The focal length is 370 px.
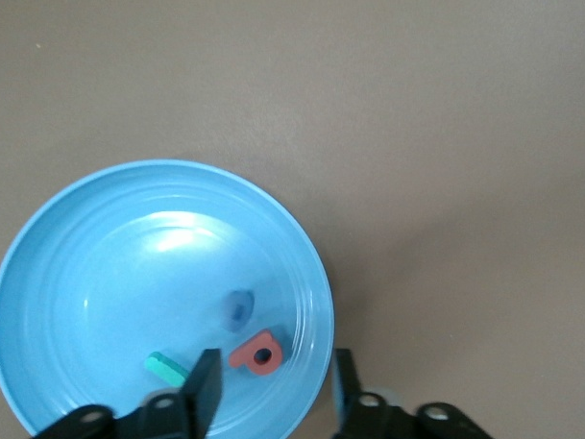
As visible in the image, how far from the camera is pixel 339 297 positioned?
9.77 inches

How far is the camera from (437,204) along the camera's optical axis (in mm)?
251

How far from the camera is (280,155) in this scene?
245 millimetres

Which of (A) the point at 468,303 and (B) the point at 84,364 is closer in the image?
(B) the point at 84,364

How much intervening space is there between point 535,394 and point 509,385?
0.82 inches

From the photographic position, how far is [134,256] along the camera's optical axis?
0.235 metres

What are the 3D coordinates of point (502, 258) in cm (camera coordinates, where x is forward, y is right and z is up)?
(25.4, 14.6, -2.7)

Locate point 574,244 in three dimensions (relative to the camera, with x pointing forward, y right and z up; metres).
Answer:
(0.257, 0.200, -0.018)

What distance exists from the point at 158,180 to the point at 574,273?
28.9 centimetres

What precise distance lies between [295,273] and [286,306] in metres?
0.024

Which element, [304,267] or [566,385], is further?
[566,385]

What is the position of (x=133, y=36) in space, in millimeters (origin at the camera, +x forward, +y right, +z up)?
(238, -101, 116)

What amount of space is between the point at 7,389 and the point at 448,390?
0.275 meters

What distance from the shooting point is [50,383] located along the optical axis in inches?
8.84

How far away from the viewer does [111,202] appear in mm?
228

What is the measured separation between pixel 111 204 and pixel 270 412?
16.4cm

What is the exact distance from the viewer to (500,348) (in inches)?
10.04

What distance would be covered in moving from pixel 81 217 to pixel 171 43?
0.123m

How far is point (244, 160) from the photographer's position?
0.244 m

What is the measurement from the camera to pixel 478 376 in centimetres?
25.5
